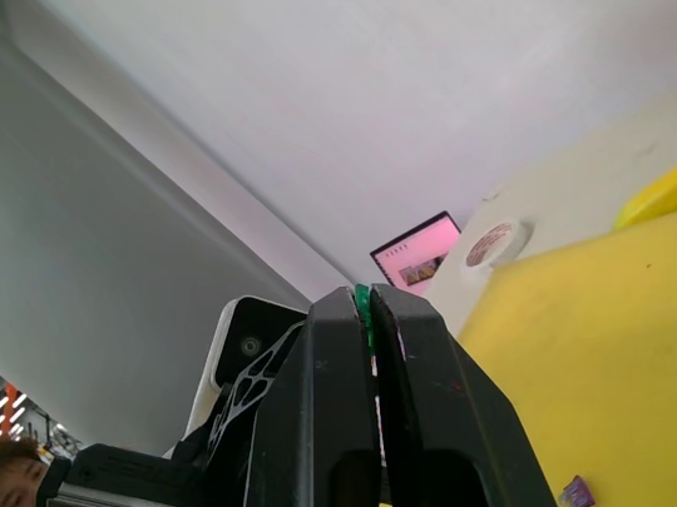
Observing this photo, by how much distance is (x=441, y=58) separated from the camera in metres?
0.881

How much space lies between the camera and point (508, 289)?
0.537 metres

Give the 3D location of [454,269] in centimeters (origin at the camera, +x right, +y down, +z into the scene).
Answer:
(17.0, 2.5, 73.9)

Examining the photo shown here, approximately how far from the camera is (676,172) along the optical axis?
1.412 ft

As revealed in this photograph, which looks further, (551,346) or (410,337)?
(551,346)

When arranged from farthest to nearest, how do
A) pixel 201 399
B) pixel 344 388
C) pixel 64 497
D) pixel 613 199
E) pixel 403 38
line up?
1. pixel 403 38
2. pixel 613 199
3. pixel 201 399
4. pixel 64 497
5. pixel 344 388

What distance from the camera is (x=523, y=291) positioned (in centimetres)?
50.6

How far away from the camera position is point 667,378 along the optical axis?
0.288m

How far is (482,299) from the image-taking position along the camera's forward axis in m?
0.571

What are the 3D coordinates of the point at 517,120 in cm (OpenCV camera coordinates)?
(31.3, -23.2, 88.7)

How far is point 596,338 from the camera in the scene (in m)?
0.363

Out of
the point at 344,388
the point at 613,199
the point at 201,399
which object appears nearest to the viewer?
the point at 344,388

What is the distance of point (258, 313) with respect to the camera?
19.2 cm

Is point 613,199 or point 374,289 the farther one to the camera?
point 613,199

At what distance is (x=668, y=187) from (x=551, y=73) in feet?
1.426

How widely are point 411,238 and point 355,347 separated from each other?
111.9 cm

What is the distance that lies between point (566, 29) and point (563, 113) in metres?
0.137

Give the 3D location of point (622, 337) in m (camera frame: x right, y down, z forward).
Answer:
(0.192, 0.057, 0.343)

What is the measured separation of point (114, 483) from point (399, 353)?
0.309 feet

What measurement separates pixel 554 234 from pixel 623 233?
153 mm

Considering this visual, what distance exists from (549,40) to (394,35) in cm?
26.7

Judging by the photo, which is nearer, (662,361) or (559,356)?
(662,361)

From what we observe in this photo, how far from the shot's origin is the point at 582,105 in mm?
802
